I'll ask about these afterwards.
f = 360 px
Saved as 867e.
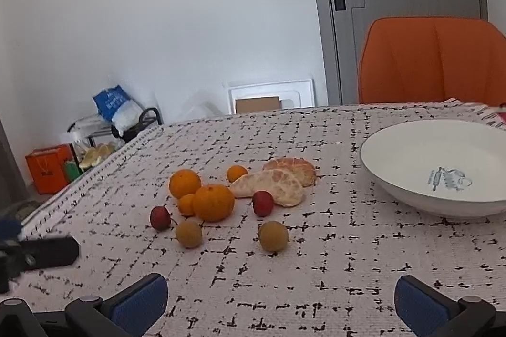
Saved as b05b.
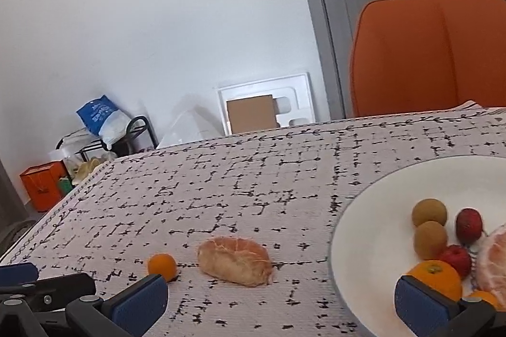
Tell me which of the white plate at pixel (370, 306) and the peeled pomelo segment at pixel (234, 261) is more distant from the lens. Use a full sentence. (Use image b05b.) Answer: Of the pair the white plate at pixel (370, 306) and the peeled pomelo segment at pixel (234, 261), the one farther out is the peeled pomelo segment.
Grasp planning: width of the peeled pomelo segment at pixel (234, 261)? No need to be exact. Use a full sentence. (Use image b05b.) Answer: The peeled pomelo segment at pixel (234, 261) has a width of 4 centimetres.
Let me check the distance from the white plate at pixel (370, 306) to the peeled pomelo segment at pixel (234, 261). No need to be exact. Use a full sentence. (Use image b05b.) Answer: The actual distance between the white plate at pixel (370, 306) and the peeled pomelo segment at pixel (234, 261) is close to 12 centimetres.
